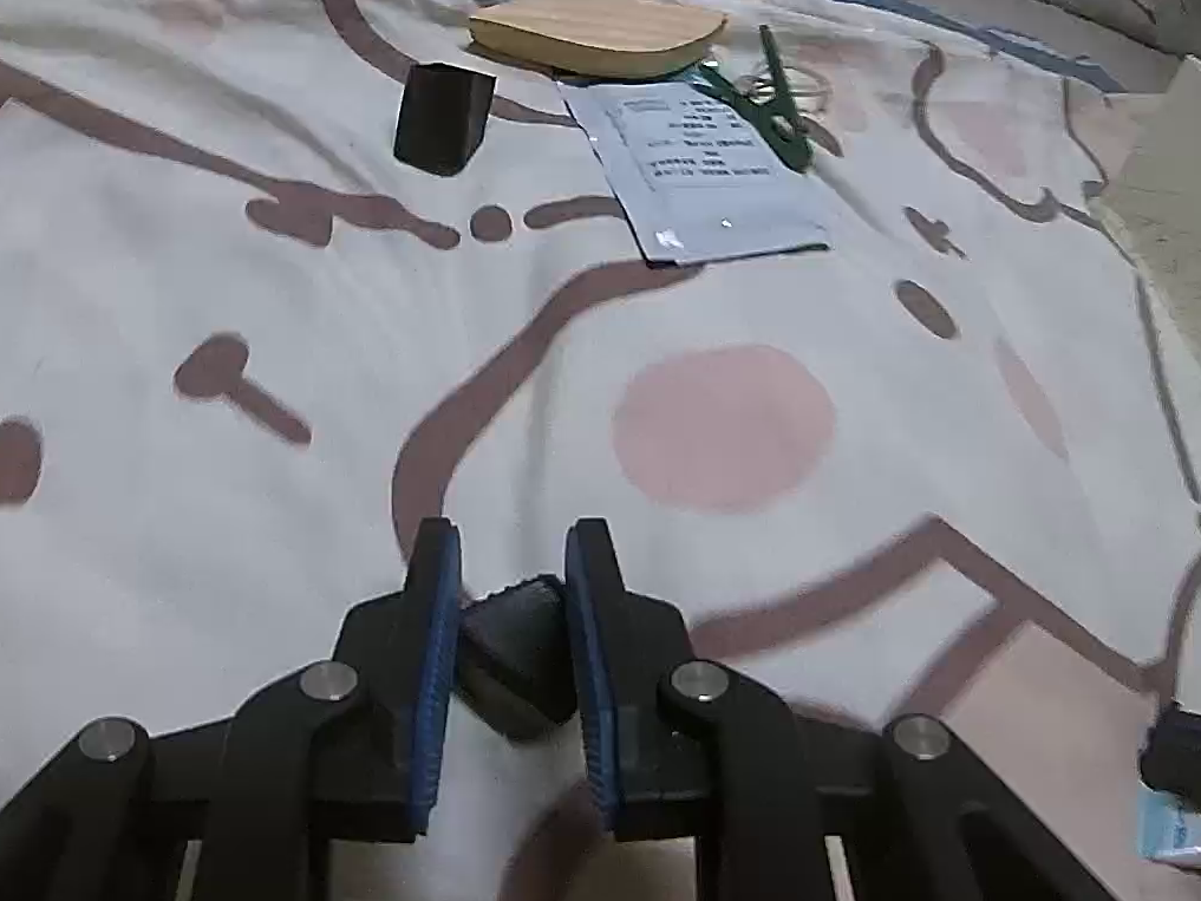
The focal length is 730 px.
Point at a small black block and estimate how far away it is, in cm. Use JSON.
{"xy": [444, 103], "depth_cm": 20.7}
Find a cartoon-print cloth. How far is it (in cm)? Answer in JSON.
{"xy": [57, 347], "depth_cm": 15.1}
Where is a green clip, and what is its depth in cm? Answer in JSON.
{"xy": [765, 108], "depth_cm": 24.0}
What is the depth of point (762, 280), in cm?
19.9
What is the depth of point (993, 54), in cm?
31.2
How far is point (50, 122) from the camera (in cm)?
18.6
